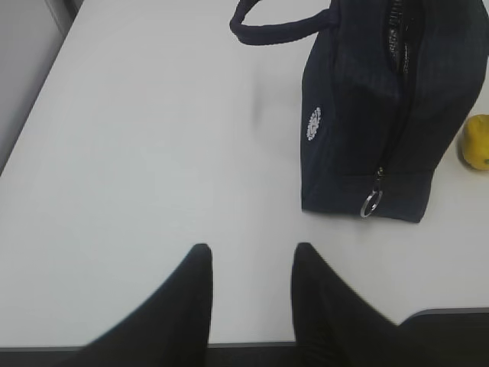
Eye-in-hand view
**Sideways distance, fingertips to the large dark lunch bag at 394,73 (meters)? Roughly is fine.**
Around 0.11 meters to the right.

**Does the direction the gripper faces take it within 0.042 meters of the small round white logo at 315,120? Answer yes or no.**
No.

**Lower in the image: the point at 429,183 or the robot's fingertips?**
In the image, the robot's fingertips appear lower than the point at 429,183.

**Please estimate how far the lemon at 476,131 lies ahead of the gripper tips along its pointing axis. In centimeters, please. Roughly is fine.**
I'd say 32 centimeters.

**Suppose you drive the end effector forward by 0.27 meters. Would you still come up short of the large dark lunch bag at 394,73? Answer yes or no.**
No.

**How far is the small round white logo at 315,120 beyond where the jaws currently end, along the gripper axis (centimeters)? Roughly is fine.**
29 centimeters.

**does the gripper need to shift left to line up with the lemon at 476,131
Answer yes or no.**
No.

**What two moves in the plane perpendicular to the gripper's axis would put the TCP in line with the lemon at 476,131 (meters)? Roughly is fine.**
Move 0.26 meters to the right and 0.04 meters down.

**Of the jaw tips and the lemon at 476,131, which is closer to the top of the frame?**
The lemon at 476,131 is nearer the top of the frame than the jaw tips.

